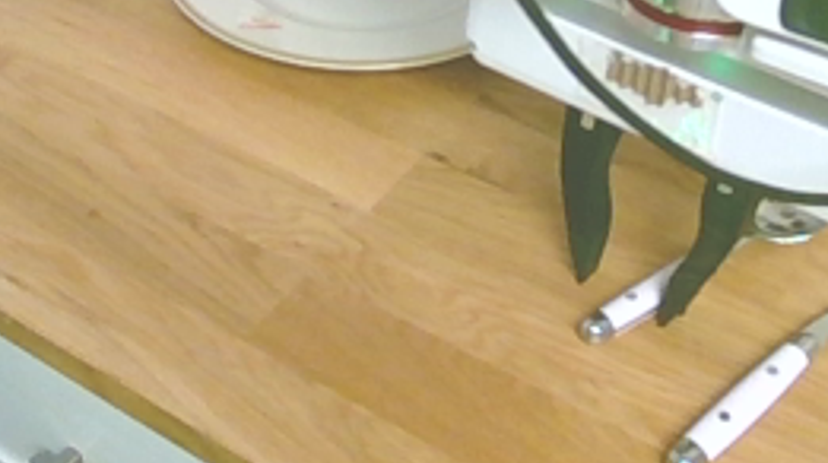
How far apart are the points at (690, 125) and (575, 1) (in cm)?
6.8
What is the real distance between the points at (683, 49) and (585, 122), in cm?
6.9
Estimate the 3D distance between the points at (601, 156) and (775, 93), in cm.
9.6
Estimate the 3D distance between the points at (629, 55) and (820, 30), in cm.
9.1
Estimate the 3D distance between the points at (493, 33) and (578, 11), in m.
0.046
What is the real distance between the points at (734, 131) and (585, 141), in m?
0.078
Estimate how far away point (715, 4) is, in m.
0.443
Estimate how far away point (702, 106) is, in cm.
49.0
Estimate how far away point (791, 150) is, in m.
0.472
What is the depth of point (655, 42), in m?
0.496
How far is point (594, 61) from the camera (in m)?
0.515
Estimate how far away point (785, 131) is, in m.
0.471
